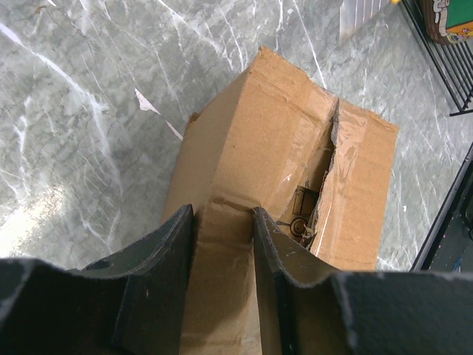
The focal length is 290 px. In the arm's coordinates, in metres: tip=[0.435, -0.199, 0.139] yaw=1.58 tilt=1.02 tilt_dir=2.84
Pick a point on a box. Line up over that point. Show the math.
Box: pixel (259, 142)
Where the gripper would land: (224, 213)
Offset right in the image ≈ 0.012 m
Offset up in the image ≈ 0.036 m
Image right, in the arm's axes = (cos(yaw), sin(yaw)) = (cos(1.58), sin(1.58)) = (-0.009, 1.000)
Image up, in the arm's axes = (-sin(yaw), cos(yaw)) = (-1.000, -0.009)
Move = offset right * image right + offset up * image up = 0.012 * (-0.009, 1.000) + 0.036 * (-1.000, -0.009) = (-0.036, 0.012) m
Goal = tip + move = (0.435, -0.199) + (-0.036, 0.012) = (0.399, -0.187) m
Distance to move = sqrt((-0.036)^2 + 0.012^2) = 0.038 m
Lined up before moving (within 0.02 m)? 0.038 >= 0.02, so no
